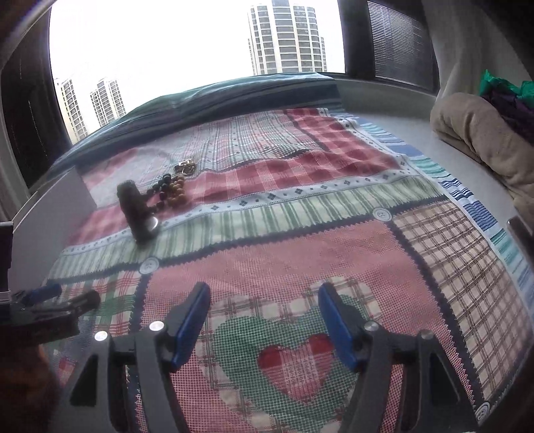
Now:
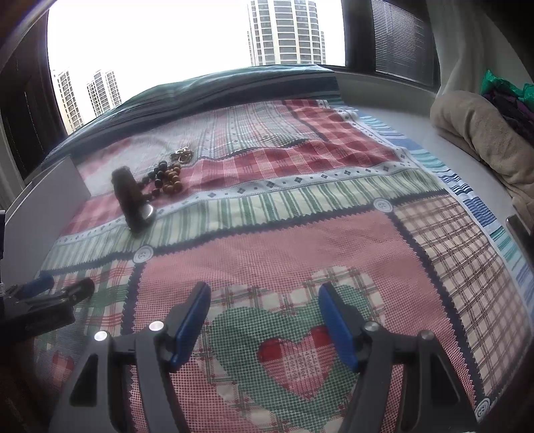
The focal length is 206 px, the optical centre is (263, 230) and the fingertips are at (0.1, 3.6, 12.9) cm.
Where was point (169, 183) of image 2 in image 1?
[173, 196]
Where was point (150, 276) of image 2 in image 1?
[157, 287]
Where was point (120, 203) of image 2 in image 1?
[125, 215]
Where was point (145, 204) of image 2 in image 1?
[150, 217]
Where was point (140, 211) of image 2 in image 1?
[145, 223]
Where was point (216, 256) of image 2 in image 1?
[219, 268]
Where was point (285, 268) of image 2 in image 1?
[285, 279]
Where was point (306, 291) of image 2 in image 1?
[304, 301]
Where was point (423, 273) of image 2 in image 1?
[421, 281]
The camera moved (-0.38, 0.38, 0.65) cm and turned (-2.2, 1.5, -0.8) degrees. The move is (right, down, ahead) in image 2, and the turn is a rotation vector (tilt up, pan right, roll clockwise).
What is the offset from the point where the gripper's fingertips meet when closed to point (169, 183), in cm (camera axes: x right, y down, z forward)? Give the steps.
In image 1: (173, 196)
Lens distortion: small
Without the rotation = (173, 196) rotated by (2.2, -1.5, 0.8) degrees = (166, 186)
Parallax in x = 166 - 169 = -3 px, too small to triangulate
Estimated depth ≈ 24.7 cm
Right of the camera ≈ -12.4 cm
Down from the camera ≈ -6.1 cm
From the fingertips = (right, down, depth) - fingertips = (-12.4, -6.1, 24.7) - (0.1, 3.6, 12.9) = (-12.5, -9.7, 11.8) cm
Between the fingers? no
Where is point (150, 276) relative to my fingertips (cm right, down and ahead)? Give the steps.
In image 1: (157, 287)
Lens distortion: too large to triangulate
Estimated depth ≈ 15.3 cm
Right of the camera ≈ -9.6 cm
Down from the camera ≈ 4.0 cm
From the fingertips = (right, down, depth) - fingertips = (-9.6, 4.0, 15.3) - (0.1, 3.6, 12.9) = (-9.7, 0.4, 2.4) cm
Between the fingers? no
